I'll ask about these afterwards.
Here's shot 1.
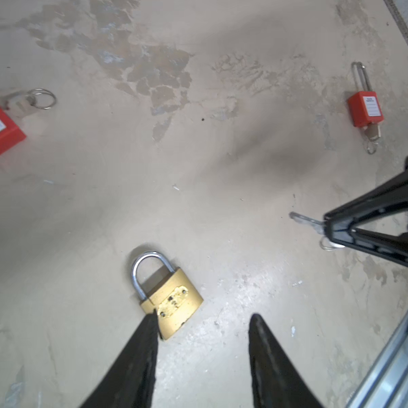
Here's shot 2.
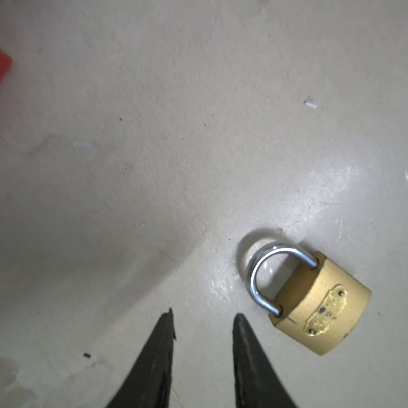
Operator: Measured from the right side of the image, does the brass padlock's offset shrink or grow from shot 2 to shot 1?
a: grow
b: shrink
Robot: a
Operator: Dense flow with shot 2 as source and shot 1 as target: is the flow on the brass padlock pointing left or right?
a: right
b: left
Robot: b
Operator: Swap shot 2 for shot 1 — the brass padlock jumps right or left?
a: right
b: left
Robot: b
